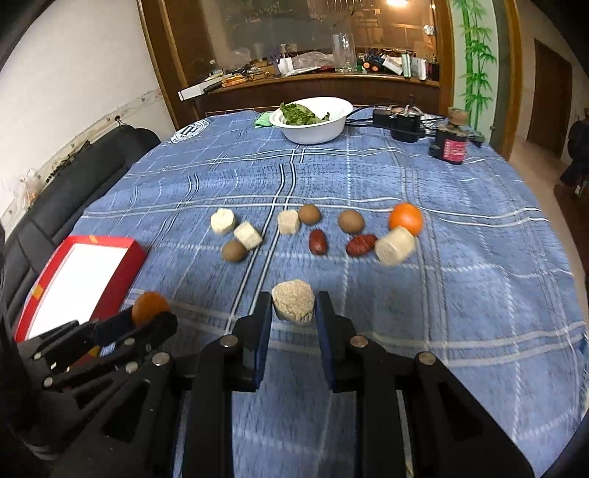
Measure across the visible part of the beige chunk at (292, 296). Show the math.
Real size ≈ 2.3 cm
Opposite edges: (289, 281), (298, 323)
Apparent size = √((298 − 289)² + (323 − 281)²) = 43 px
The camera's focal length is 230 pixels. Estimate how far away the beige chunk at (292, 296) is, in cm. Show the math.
Depth = focal length × real size ÷ apparent size = 230 × 2.3 ÷ 43 = 12.3 cm
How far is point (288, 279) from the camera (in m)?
0.18
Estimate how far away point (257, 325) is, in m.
0.09
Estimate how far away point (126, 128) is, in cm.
88.3
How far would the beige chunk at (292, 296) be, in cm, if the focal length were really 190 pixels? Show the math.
Depth = focal length × real size ÷ apparent size = 190 × 2.3 ÷ 43 = 10.2 cm
